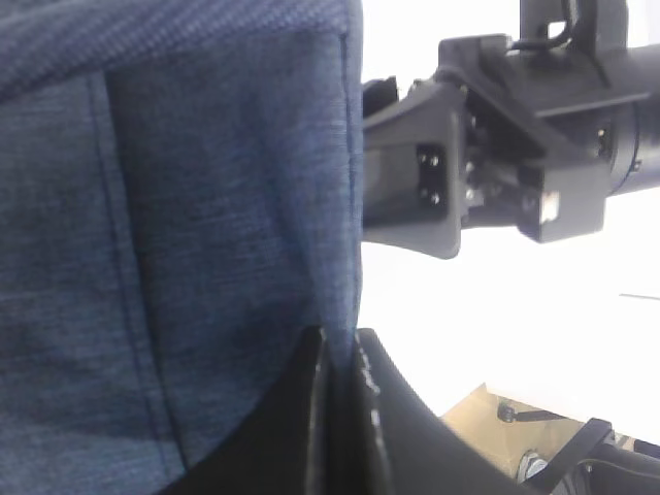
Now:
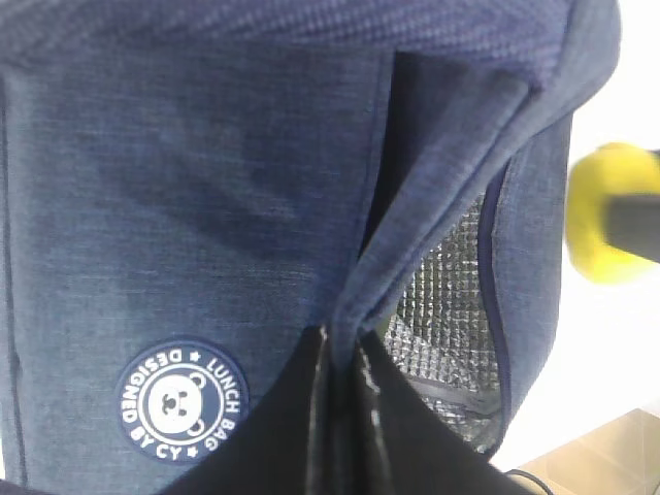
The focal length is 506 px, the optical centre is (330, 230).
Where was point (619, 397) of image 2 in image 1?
[461, 384]
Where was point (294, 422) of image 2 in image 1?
on the gripper
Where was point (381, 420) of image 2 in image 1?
on the gripper
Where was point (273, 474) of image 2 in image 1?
on the gripper
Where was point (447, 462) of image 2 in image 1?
on the gripper
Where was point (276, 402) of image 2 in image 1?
on the gripper
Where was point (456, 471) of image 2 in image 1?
on the gripper
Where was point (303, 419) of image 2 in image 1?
on the gripper
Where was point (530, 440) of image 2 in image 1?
hidden
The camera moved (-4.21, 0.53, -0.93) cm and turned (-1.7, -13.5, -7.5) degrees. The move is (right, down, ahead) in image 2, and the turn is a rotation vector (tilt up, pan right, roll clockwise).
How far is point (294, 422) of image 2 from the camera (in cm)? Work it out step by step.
In image 1: it moves with the camera, so can't triangulate
Estimated depth: about 7.8 cm
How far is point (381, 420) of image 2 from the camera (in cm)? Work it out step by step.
In image 1: it moves with the camera, so can't triangulate
Estimated depth: about 7.9 cm
